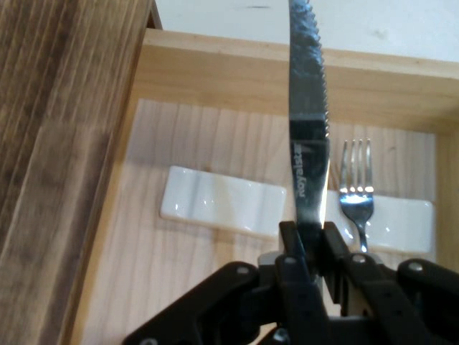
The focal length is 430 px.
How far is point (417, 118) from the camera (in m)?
0.384
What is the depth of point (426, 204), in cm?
36.5
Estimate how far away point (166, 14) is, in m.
0.487
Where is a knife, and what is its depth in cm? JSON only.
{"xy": [310, 145], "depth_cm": 16.2}
